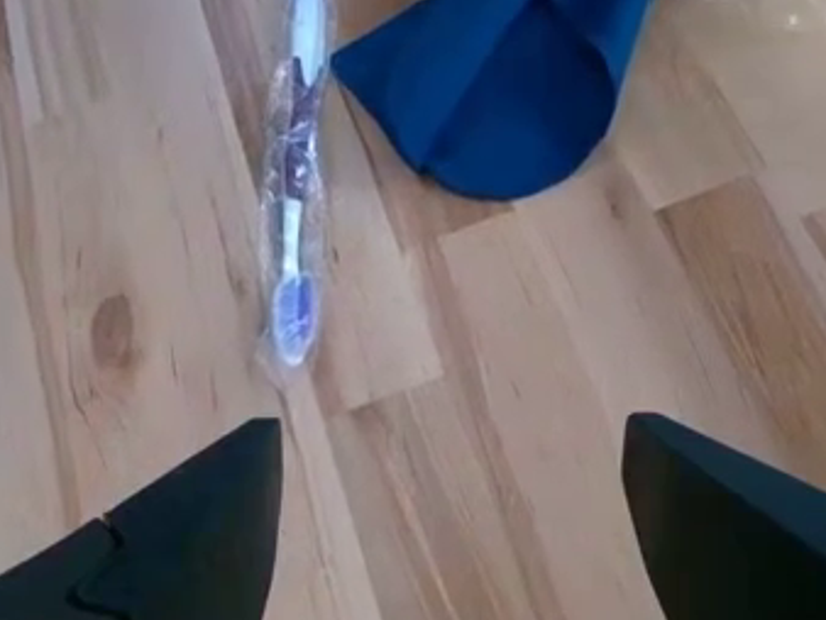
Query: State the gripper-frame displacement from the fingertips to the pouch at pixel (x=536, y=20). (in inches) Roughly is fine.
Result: Estimate: 2 inches right, 2 inches up and 9 inches forward.
